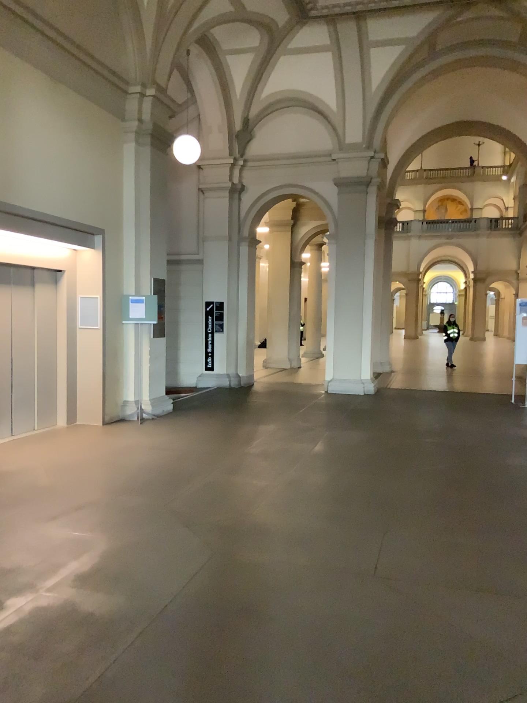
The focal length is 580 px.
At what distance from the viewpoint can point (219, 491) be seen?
16.2ft

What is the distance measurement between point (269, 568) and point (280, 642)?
0.77 meters

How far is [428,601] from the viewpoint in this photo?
319cm

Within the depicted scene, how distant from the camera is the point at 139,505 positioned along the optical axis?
179 inches

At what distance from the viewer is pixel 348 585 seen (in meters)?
3.35

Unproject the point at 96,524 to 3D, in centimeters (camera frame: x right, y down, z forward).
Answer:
(-118, 129, 415)

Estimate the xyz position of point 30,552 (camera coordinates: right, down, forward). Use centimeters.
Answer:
(-147, 132, 369)

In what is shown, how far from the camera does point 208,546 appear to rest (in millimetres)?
3844

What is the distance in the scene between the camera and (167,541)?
12.8 feet

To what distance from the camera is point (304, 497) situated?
15.9 ft

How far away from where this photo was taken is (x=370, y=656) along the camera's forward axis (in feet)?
8.77

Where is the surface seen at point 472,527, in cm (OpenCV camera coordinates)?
(153, 134, 427)

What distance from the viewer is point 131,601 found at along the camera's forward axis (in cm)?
312

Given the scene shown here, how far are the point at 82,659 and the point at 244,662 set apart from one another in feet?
2.37
